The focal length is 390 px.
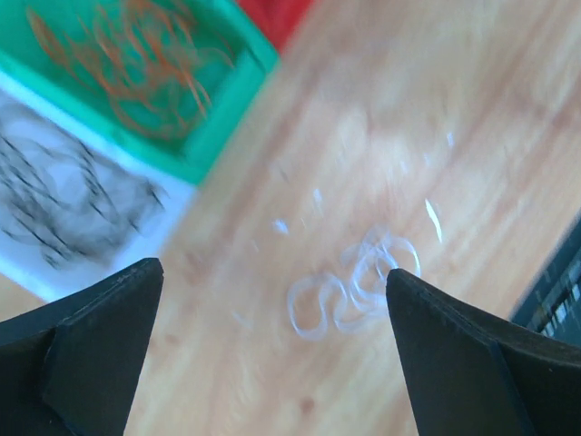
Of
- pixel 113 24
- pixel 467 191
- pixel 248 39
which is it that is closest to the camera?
pixel 248 39

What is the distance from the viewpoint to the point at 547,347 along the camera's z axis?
78 millimetres

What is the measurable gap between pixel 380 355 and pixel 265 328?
11.1cm

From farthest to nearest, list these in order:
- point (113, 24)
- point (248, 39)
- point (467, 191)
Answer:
point (467, 191), point (113, 24), point (248, 39)

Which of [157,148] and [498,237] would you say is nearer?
[157,148]

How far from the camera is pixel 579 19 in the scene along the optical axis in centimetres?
34.3

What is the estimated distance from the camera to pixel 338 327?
36.3 centimetres

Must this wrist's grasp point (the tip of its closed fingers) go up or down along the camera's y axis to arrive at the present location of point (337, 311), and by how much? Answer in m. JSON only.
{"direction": "down", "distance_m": 0.065}

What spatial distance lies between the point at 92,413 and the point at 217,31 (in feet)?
0.891

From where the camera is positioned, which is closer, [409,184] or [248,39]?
[248,39]

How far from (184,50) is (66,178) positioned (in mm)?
148

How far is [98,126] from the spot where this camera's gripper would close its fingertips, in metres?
0.181

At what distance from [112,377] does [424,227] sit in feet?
1.000

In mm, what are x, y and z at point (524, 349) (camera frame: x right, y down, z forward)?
(44, 25, 74)

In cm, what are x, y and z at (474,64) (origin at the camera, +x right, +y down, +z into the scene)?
(15.8, -13.1, 34.2)

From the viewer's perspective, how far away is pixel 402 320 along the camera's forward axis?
0.128 metres

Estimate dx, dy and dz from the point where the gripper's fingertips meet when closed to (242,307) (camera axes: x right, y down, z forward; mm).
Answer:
(-37, 62, 207)

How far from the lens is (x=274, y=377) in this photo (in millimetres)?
365

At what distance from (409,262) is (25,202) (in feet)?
1.096

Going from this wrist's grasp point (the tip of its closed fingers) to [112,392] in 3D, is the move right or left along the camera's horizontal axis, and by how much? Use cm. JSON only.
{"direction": "left", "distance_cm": 4.2}

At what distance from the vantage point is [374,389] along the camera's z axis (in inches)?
14.61

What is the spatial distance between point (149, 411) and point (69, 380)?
330mm

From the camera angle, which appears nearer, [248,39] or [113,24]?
[248,39]

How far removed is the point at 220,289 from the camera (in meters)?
0.353

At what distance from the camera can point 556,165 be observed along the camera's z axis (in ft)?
1.166

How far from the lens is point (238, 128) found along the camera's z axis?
33.8 centimetres

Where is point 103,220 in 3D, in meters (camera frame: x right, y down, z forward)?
(-0.163, 0.002, 0.333)
